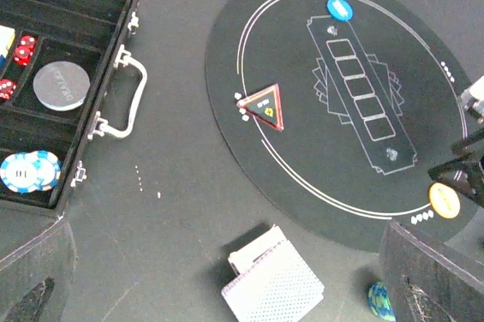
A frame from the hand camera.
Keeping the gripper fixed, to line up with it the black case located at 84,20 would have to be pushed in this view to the right.
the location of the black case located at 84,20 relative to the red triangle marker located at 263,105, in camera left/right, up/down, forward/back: 227 mm to the left, 105 mm up and 38 mm back
